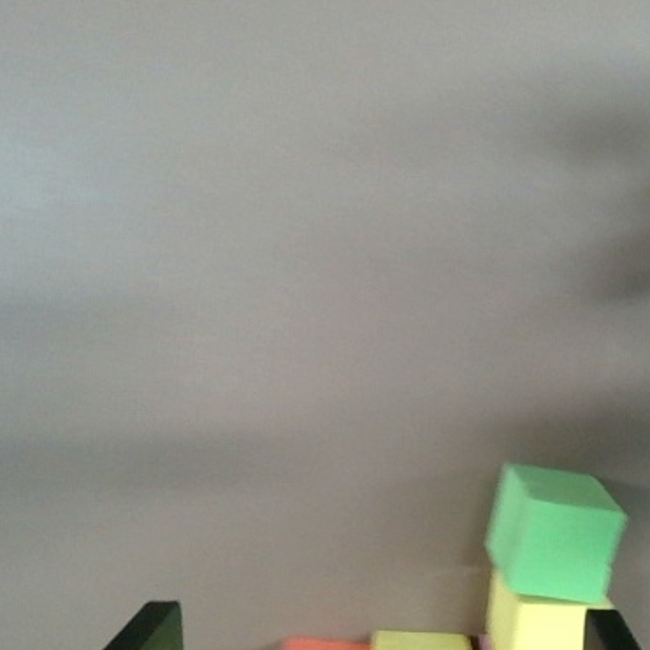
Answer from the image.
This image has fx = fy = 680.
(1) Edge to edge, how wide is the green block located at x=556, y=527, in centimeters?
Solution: 8.3 cm
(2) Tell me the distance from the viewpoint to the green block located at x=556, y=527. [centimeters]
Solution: 40.1 cm
